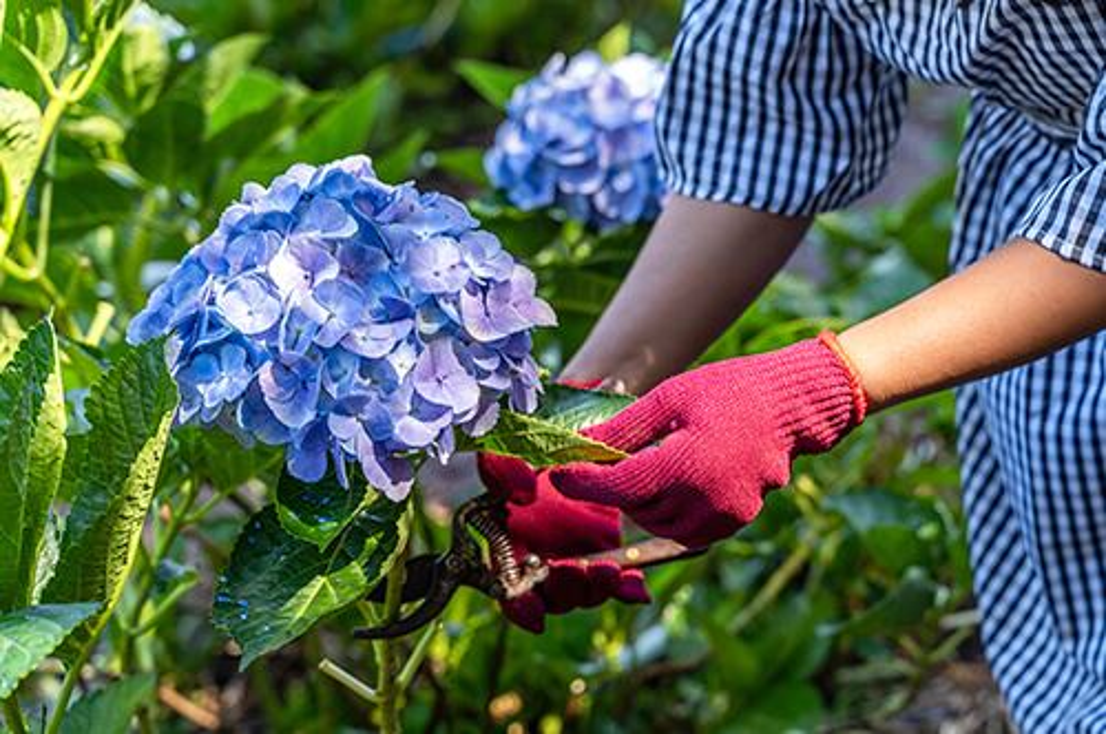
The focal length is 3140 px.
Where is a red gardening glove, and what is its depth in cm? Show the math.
Position in the image: (720, 441)
Endpoints: (569, 496), (854, 374)
Size in pixels = √((854 - 569)² + (496 - 374)²) = 310 px
Physical size ≈ 16.1 cm
Depth = focal length · physical size / size in pixels = 3140 · 16.1 / 310 = 163.1 cm
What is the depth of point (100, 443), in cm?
163.4
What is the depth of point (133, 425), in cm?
161.7
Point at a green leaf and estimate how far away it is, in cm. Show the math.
Position in the image: (113, 478)
Endpoints: (74, 642), (149, 343)
Size in pixels = √((149 - 74)² + (642 - 343)²) = 308 px
Physical size ≈ 15.9 cm
Depth = focal length · physical size / size in pixels = 3140 · 15.9 / 308 = 162.1 cm
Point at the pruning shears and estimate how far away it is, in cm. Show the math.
Position in the image: (492, 567)
Endpoints: (372, 593), (704, 549)
Size in pixels = √((704 - 372)² + (593 - 549)²) = 335 px
Physical size ≈ 18.7 cm
Depth = focal length · physical size / size in pixels = 3140 · 18.7 / 335 = 175.3 cm
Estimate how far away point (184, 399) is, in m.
1.612
